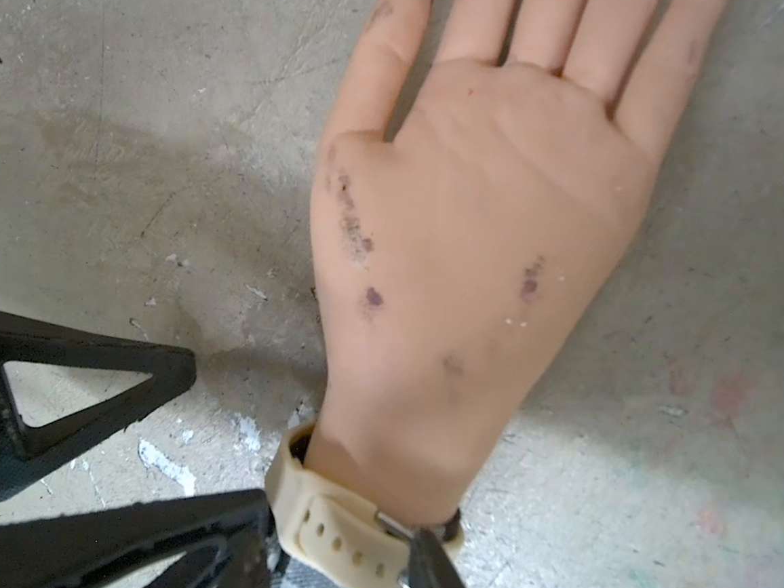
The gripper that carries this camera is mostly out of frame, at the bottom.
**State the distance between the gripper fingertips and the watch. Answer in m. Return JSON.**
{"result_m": 0.018}

